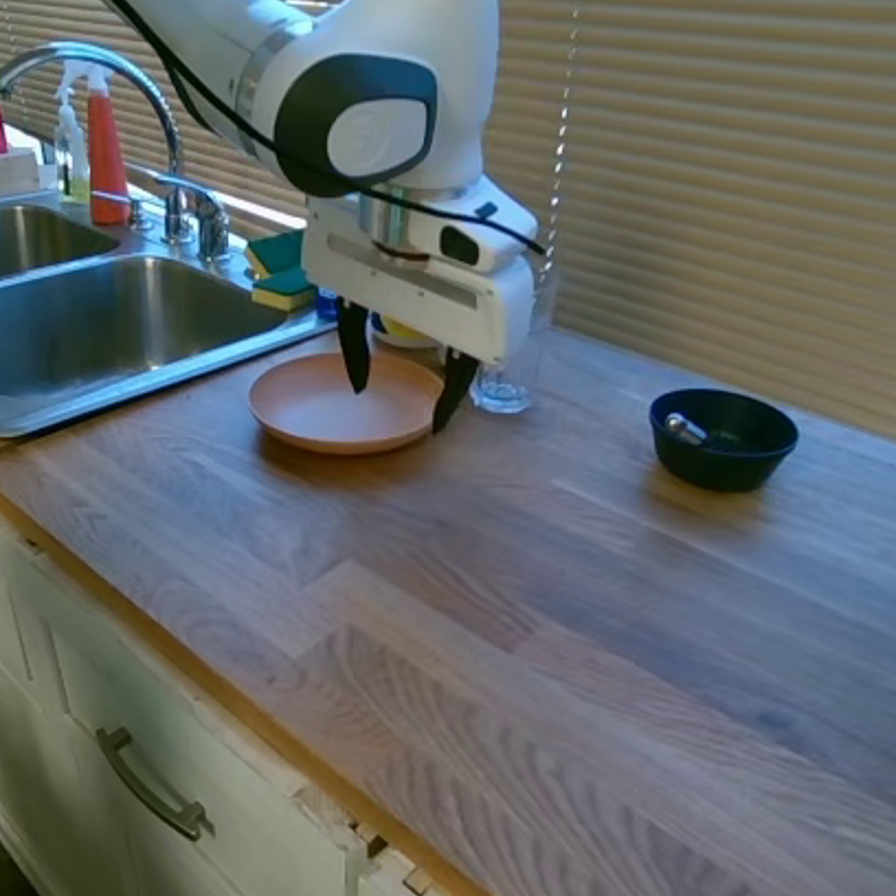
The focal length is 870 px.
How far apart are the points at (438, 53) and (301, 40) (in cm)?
8.4
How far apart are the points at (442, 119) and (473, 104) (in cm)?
2.3
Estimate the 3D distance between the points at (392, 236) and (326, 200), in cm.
9.0
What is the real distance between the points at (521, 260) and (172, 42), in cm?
27.2
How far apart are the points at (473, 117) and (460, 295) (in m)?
0.125
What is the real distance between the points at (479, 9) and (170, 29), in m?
0.191
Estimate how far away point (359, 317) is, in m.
0.723
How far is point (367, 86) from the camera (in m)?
0.494
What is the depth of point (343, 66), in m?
0.491
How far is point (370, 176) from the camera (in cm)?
52.9
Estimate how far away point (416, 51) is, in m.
0.518
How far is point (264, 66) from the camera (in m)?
0.510
